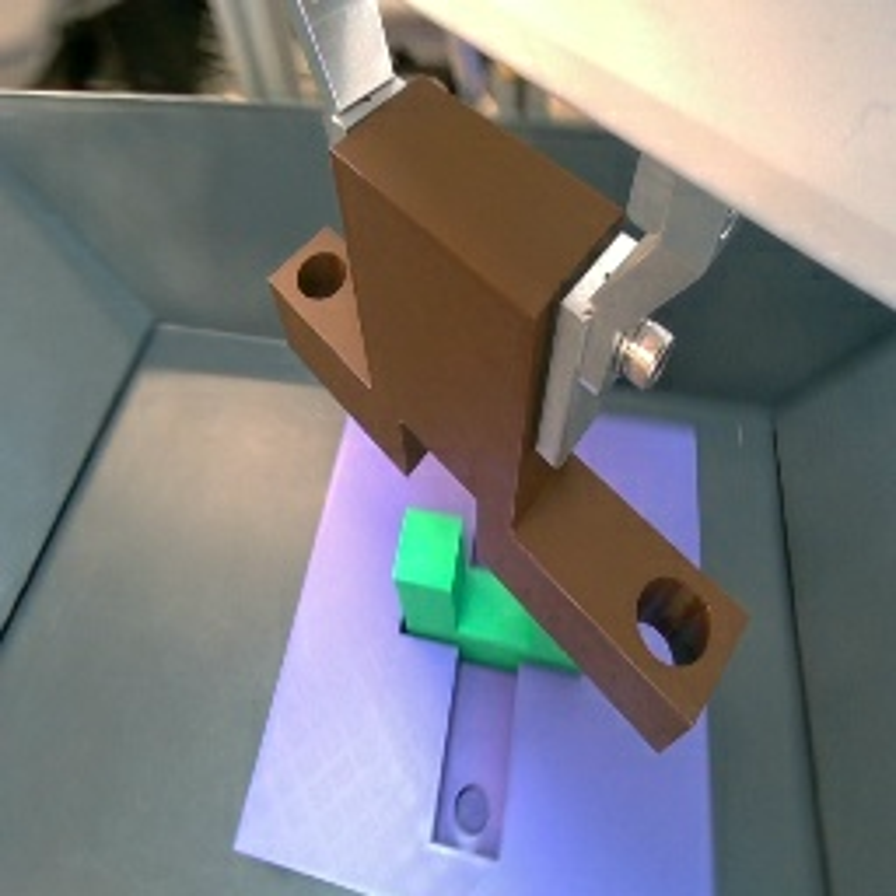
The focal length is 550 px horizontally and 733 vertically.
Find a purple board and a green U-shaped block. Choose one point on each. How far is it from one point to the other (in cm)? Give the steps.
Purple board: pixel (348, 785), depth: about 28.1 cm
Green U-shaped block: pixel (446, 600), depth: about 27.2 cm
Gap across the image: about 9.0 cm
Depth gap = 28.1 - 27.2 = 0.9 cm
Straight-line distance = sqrt(gap across the image^2 + depth gap^2) = sqrt(9.0^2 + 0.9^2) = 9.0 cm
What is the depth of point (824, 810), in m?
0.30
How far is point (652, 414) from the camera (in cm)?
42.7
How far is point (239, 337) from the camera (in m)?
0.49
